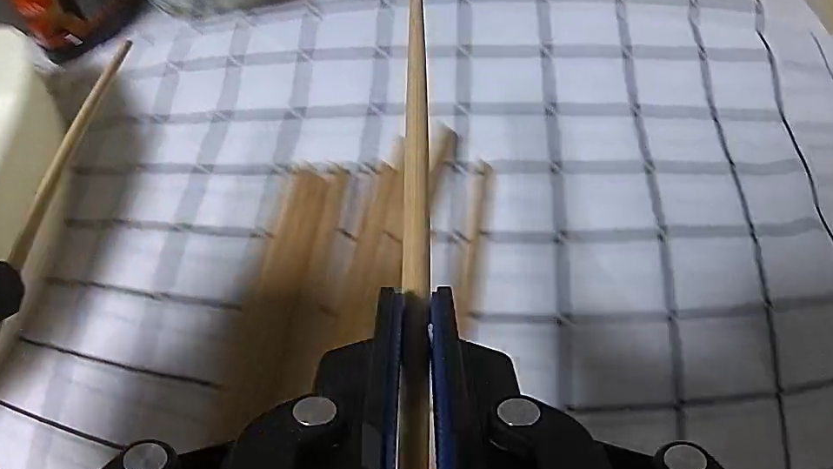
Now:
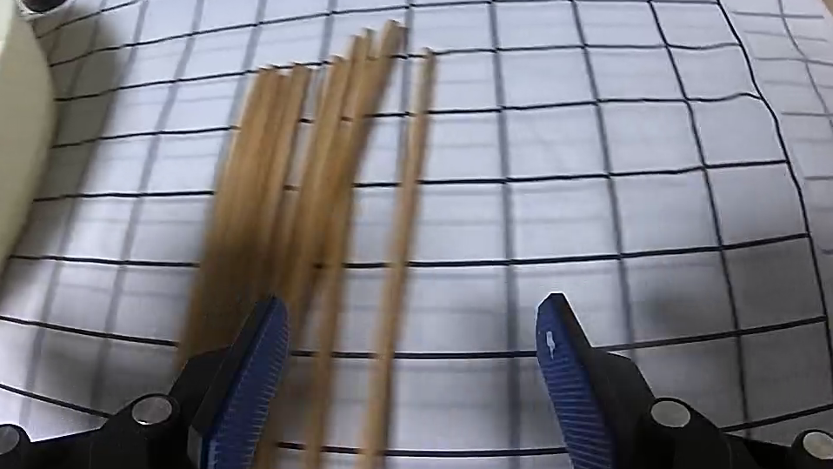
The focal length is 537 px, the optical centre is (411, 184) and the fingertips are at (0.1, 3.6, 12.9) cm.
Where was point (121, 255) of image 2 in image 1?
[138, 362]
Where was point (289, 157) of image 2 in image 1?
[325, 274]
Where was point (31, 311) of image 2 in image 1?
[37, 404]
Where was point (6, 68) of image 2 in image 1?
[21, 123]
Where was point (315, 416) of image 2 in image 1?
out of view
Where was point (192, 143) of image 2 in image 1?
[218, 243]
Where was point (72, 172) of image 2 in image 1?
[86, 256]
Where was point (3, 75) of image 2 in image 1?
[17, 130]
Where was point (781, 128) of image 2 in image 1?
out of view
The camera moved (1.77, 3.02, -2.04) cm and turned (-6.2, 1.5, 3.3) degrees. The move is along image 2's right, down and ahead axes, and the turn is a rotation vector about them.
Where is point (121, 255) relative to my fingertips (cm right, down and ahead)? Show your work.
Same point in image 1: (138, 362)
Lens distortion: too large to triangulate
Depth by eye ≈ 24.6 cm
Right of the camera ≈ -15.0 cm
Down from the camera ≈ 3.6 cm
From the fingertips = (right, down, depth) - fingertips = (-15.0, 3.6, 24.6) - (0.1, 3.6, 12.9) = (-15.1, 0.0, 11.7) cm
Would closing now pinch that exact spot? no
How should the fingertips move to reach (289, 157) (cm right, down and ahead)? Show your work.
Same point in image 1: (325, 274)
Lens distortion: small
Without the rotation = (325, 274) rotated by (6.2, -1.5, -3.3) degrees = (315, 221)
Disparity in y = 221 - 157 = 64 px
Pixels from centre = 221 - 184 = 37 px
Depth = (focal length · move down - pixels from centre · move ahead) / disparity = (537 · 3.02 - 37 · (-2.04)) / 64 = (1621.74 - (-75.48)) / 64 = 1697.22 / 64 = 26.5 cm
Right of the camera ≈ -6.2 cm
Down from the camera ≈ -1.4 cm
From the fingertips = (right, down, depth) - fingertips = (-6.2, -1.4, 26.5) - (0.1, 3.6, 12.9) = (-6.3, -5.0, 13.6) cm
Would closing now pinch that exact spot? no
